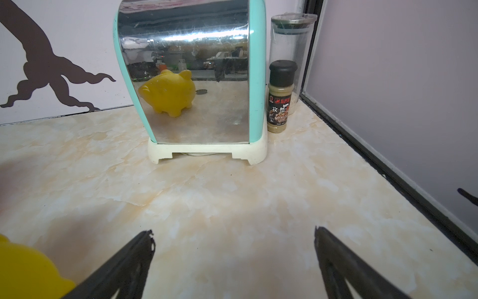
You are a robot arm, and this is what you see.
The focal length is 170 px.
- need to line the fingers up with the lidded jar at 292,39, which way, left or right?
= right
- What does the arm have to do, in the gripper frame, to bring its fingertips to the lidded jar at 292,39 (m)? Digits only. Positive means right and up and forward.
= (0.091, 0.107, 0.239)
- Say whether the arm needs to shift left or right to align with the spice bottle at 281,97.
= right
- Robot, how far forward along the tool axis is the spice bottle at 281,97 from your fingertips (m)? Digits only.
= 0.209
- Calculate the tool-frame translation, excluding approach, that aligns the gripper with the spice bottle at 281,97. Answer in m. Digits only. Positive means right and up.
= (0.075, 0.031)
